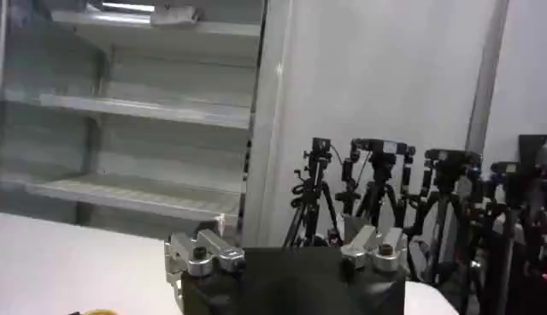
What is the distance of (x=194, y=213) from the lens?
3.459 ft

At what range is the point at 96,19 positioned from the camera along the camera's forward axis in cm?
110.8

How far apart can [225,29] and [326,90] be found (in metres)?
0.689

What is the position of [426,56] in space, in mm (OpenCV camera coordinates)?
(792, -566, 1491)

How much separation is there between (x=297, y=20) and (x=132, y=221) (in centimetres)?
137.9

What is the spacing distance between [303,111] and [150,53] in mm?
859

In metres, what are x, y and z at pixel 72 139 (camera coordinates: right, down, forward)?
(-0.998, -0.116, 1.365)

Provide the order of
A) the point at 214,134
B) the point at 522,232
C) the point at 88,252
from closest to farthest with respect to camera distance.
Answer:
the point at 88,252 < the point at 522,232 < the point at 214,134

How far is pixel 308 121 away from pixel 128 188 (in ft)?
3.135

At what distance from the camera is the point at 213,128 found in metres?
1.434

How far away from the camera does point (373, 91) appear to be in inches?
60.35

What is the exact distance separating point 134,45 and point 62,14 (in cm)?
29.0

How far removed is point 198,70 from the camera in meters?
1.454

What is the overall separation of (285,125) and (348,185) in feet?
1.907

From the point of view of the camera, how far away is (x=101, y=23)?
1106mm

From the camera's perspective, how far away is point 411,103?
1.519 metres

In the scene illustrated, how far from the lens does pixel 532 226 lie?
3.289ft

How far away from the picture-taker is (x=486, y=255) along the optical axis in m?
1.092

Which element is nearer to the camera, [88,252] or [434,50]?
[88,252]

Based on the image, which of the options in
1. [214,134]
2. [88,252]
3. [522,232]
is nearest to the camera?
[88,252]

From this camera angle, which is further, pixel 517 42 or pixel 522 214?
pixel 517 42

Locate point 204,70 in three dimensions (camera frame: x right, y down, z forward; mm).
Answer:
(-371, -473, 1451)

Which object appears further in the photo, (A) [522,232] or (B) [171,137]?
(B) [171,137]
